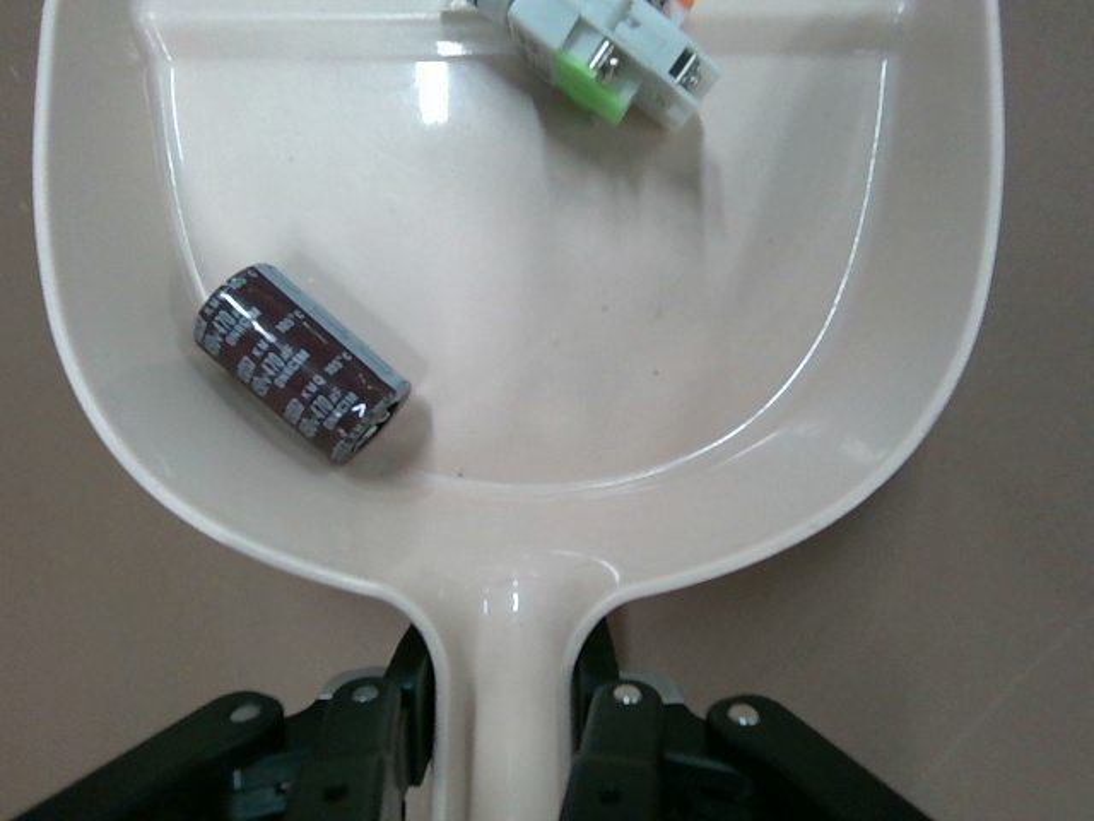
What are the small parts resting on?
They are resting in a glossy off-white scoop or dustpan-like tray held above a plain brownish surface.
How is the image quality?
Slightly soft and grainy, with bright glare spots.
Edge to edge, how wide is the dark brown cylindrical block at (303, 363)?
30 millimeters
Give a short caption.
Gripper holding a scoop with electronic parts
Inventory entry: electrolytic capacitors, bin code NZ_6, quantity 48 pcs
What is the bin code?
The bin code is NZ_6.
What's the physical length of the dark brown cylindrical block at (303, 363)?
57 millimeters
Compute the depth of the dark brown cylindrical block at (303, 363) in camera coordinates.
180 millimeters
